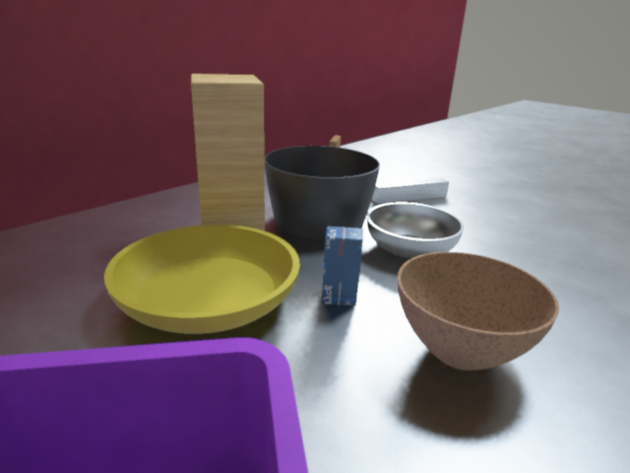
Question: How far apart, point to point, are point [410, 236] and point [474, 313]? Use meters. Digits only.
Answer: 0.138

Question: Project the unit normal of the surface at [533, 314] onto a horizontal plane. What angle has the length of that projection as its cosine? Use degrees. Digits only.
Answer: 24

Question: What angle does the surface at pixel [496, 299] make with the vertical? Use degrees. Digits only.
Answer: 30

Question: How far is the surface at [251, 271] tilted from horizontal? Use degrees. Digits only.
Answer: 0

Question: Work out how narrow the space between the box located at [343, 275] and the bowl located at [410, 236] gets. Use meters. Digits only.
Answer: 0.053

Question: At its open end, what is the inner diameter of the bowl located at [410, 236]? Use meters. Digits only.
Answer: 0.078

